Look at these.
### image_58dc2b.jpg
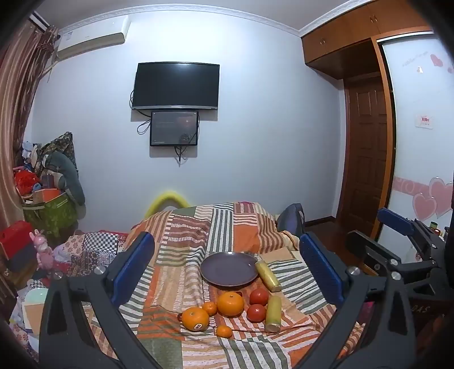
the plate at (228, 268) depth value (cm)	57
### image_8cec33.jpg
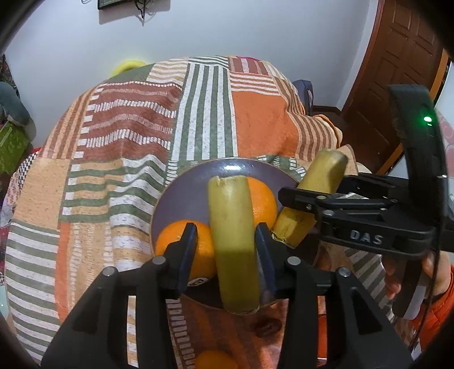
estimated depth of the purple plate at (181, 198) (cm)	20
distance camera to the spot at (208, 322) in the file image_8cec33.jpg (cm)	13
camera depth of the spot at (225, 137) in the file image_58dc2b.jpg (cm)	148
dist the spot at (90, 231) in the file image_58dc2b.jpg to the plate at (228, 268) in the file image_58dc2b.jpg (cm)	157
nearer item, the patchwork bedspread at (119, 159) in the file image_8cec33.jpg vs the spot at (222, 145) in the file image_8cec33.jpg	patchwork bedspread at (119, 159) in the file image_8cec33.jpg
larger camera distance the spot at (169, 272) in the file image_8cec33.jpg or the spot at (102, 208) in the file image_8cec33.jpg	spot at (102, 208) in the file image_8cec33.jpg
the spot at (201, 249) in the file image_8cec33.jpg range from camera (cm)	12
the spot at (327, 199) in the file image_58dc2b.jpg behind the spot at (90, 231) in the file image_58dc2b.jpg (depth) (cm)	77
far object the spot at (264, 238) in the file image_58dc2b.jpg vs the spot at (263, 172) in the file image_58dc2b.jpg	spot at (263, 172) in the file image_58dc2b.jpg
